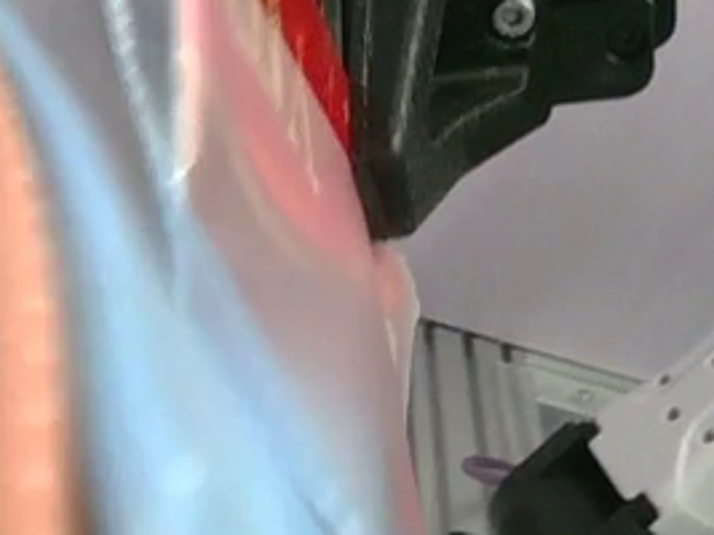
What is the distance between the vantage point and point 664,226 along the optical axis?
2.619 ft

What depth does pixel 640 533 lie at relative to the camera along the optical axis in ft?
1.532

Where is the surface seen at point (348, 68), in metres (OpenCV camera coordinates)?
(-0.001, -0.025, 0.144)

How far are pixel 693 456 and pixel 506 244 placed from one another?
0.353 meters

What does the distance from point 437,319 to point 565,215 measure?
120 millimetres

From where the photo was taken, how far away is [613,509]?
48.0cm

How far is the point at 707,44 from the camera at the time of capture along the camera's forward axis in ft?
2.384

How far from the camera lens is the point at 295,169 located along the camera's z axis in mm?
105

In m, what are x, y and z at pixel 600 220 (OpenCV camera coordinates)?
(0.166, -0.032, 0.794)

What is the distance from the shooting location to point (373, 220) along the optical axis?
0.139 meters

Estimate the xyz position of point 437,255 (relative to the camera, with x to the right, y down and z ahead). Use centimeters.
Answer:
(5.6, -0.8, 80.6)

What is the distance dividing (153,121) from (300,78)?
0.035m

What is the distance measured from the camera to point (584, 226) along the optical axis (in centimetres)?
79.7

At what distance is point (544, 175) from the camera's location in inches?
30.46

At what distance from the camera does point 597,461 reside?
492 millimetres
